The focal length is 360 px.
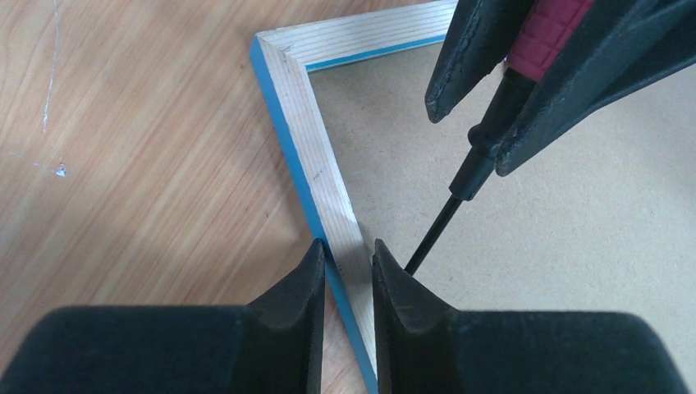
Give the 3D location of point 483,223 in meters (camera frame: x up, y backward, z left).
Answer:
(-0.012, -0.179, -0.066)

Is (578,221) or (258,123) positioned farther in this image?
(578,221)

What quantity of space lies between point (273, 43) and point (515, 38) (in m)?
0.083

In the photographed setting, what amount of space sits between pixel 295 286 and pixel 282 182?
0.065 m

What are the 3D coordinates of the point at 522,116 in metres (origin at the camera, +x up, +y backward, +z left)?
(0.018, -0.076, -0.036)

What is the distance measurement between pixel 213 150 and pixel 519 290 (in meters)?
0.166

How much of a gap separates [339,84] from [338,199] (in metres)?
0.049

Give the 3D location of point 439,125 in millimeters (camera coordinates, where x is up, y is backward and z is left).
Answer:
(36, -169, -41)

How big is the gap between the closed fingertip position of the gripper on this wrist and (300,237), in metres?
0.023

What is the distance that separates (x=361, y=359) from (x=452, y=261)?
0.205 ft

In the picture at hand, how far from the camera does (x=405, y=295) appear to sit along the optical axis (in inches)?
3.47

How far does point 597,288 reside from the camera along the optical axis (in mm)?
216

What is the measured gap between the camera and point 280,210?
15.0cm

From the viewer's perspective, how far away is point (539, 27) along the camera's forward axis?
8.3cm

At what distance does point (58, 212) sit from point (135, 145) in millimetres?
33

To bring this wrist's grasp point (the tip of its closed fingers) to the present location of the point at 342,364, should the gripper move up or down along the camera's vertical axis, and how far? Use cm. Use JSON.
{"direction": "down", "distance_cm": 5.5}

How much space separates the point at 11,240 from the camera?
116 millimetres

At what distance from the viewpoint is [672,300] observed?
0.244 meters

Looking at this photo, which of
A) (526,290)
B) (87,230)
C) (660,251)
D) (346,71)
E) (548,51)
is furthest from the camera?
(660,251)

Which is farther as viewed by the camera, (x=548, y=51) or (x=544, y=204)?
(x=544, y=204)

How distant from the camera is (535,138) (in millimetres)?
79

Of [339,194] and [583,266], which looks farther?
[583,266]

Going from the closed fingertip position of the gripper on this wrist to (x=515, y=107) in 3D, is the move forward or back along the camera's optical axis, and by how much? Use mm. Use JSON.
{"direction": "back", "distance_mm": 56}

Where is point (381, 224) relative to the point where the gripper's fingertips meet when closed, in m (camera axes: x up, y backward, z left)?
(0.008, -0.008, -0.013)

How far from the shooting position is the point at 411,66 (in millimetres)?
162

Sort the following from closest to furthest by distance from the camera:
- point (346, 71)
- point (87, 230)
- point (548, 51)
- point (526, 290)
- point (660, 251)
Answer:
point (548, 51) < point (87, 230) < point (346, 71) < point (526, 290) < point (660, 251)

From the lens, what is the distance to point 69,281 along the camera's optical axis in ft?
0.399
